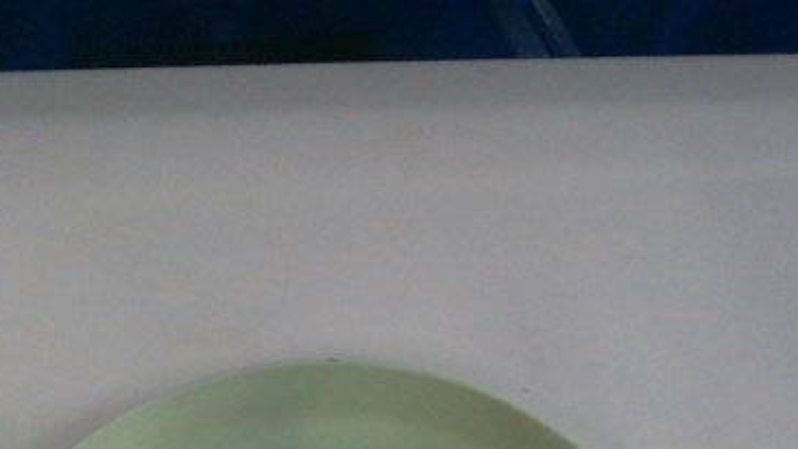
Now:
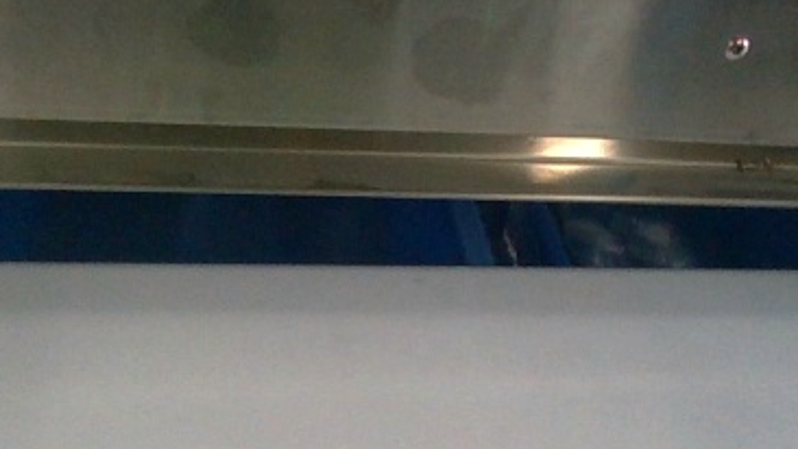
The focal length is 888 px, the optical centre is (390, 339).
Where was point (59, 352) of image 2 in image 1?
[55, 160]
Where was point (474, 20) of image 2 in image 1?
out of view
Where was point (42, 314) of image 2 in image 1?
[34, 123]
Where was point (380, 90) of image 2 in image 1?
out of view
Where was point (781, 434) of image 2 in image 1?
out of view
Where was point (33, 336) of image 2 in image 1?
[24, 145]
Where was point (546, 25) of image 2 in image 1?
out of view
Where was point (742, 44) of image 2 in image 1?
out of view
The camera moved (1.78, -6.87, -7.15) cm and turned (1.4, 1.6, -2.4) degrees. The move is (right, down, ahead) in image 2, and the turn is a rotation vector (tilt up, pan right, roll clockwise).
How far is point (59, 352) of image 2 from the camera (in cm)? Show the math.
Match in image 1: (55, 160)
Lens distortion: small
With the camera's turn undone = (55, 160) rotated by (-1.4, -1.6, 2.4) degrees = (35, 166)
Parallax in y = 166 − 352 = -186 px
Pixels from centre = 166 − 339 = -173 px
Depth = (focal length × move down − pixels from centre × move ahead) ÷ parallax = (888 × (-6.87) − (-173) × (-7.15)) ÷ (-186) = (-6100.56 − 1236.95) ÷ (-186) = -7337.51 ÷ (-186) = 39.4 cm
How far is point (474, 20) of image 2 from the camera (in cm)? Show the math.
Match in image 1: out of view, so can't triangulate
Depth by eye ≈ 30.2 cm
